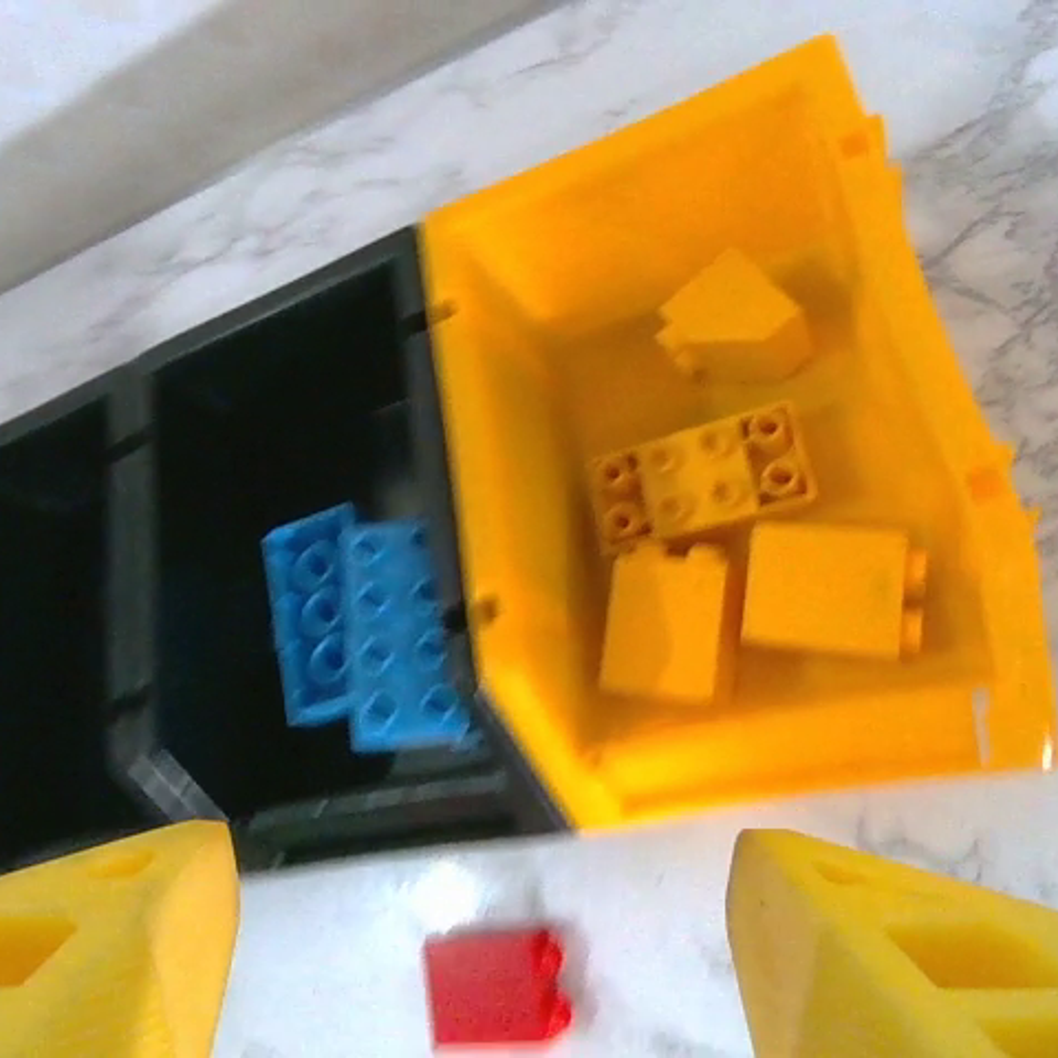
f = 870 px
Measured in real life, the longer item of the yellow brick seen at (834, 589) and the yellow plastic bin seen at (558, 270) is the yellow plastic bin.
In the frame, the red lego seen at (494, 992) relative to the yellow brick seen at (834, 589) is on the left.
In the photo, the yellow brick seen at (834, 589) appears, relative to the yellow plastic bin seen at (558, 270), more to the right.
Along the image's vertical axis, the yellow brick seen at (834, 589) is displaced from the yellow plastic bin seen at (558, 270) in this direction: down.
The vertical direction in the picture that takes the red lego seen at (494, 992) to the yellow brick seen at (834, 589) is up.
